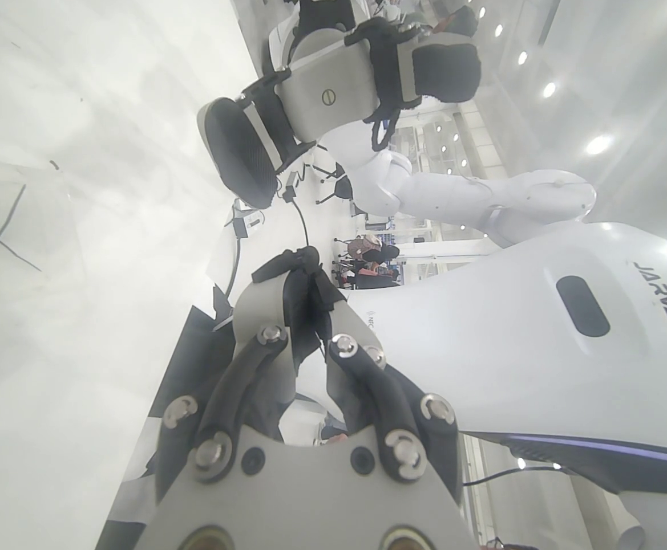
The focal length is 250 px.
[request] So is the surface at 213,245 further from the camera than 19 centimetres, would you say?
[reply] yes
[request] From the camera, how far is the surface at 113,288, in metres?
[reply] 0.26 metres
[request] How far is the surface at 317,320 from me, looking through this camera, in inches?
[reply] 5 inches
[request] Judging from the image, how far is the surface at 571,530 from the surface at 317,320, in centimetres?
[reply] 502 centimetres
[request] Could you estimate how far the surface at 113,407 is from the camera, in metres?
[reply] 0.25 metres
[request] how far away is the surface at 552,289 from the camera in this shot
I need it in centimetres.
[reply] 31 centimetres
